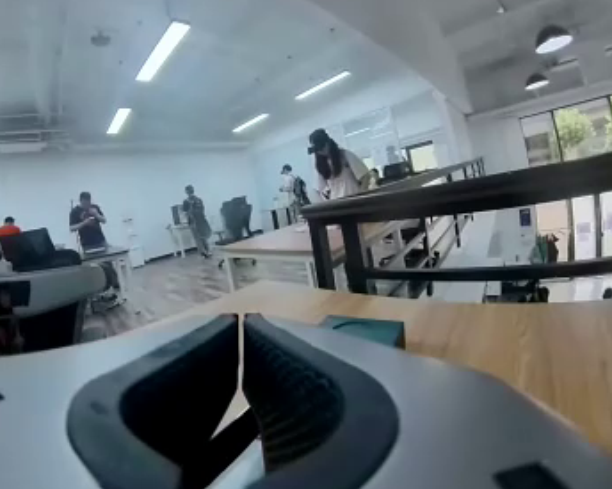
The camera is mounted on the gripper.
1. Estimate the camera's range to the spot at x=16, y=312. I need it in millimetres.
That's 122 millimetres.
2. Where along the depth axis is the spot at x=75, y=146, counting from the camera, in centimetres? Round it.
Depth: 410 centimetres.
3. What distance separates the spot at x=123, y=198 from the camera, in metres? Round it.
The camera is 5.25 metres from the spot at x=123, y=198.
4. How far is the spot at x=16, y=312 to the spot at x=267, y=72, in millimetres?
It comes to 6219 millimetres.
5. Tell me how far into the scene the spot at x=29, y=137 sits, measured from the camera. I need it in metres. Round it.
The spot at x=29, y=137 sits about 3.27 metres away.
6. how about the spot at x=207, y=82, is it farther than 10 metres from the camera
no
